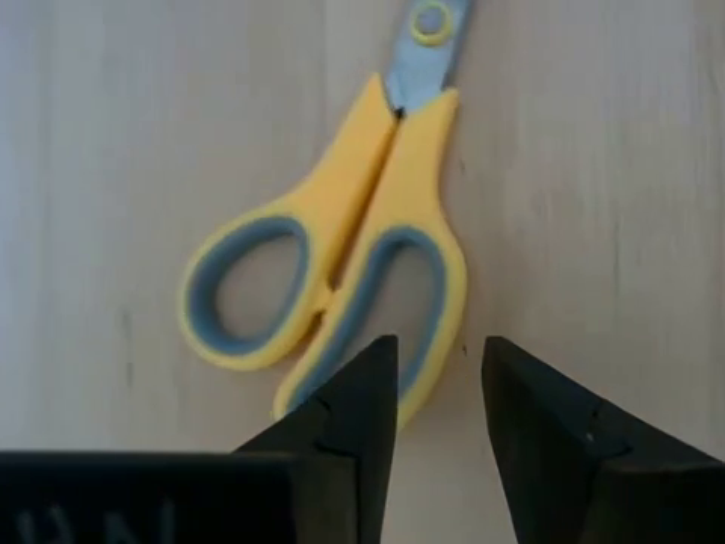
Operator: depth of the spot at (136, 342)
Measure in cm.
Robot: 15.3 cm
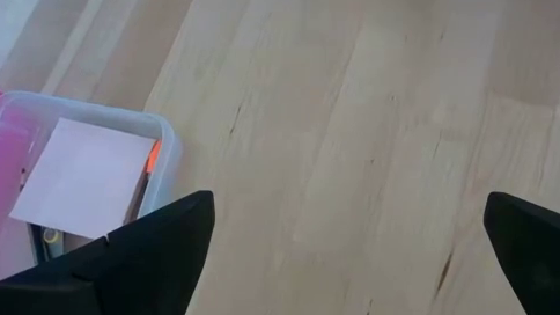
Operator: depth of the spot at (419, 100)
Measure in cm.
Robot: 25.3 cm
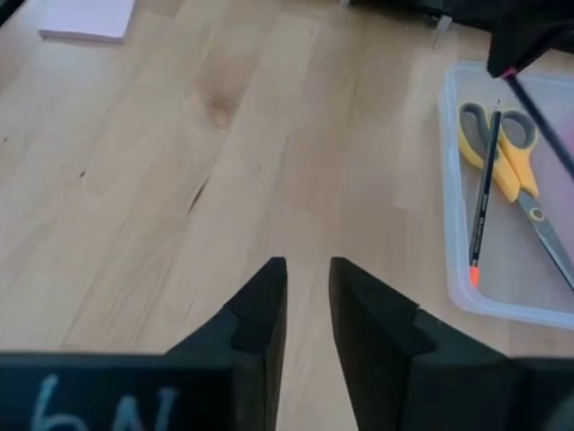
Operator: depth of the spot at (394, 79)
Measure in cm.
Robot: 37.1 cm
